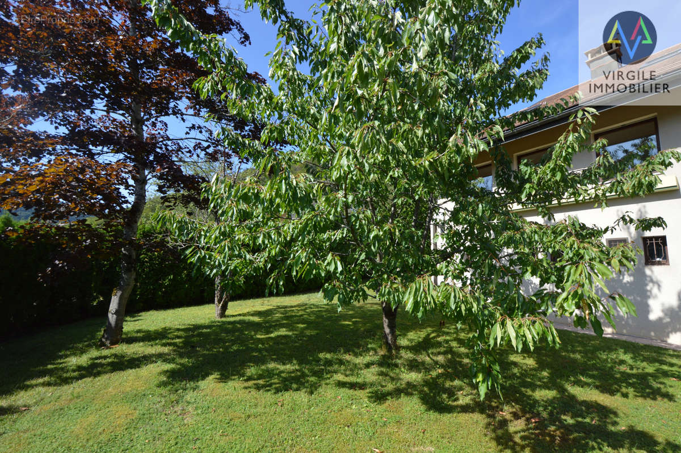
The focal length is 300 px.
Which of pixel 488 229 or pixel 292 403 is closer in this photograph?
pixel 488 229

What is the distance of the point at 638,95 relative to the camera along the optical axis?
6.15 meters

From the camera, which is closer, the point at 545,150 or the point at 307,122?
the point at 307,122

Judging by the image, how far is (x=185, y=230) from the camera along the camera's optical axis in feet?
12.7

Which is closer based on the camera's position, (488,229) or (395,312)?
(488,229)

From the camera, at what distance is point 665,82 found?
5703mm

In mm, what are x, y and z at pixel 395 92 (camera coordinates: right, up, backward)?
(439, 1061, -2396)

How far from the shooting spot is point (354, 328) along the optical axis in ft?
25.4

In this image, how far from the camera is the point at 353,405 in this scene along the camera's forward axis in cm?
418

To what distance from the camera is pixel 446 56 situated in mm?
4551

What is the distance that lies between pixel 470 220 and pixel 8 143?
253 inches

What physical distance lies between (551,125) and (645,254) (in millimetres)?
3693

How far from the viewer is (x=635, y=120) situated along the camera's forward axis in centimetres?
705

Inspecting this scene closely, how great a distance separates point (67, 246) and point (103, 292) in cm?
559

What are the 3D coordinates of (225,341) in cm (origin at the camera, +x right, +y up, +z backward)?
(-256, -254, -668)

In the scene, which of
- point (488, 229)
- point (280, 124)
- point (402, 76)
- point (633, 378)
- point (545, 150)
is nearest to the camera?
point (402, 76)

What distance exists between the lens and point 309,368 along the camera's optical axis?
17.5ft

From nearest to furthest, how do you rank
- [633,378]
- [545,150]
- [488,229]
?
[488,229] → [633,378] → [545,150]

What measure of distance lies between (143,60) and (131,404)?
5821mm

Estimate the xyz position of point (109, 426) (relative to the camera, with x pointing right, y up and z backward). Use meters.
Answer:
(-2.74, -2.37, -3.58)

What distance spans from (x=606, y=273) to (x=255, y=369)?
510 cm

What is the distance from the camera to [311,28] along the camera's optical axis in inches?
152

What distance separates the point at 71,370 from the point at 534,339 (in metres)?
6.71
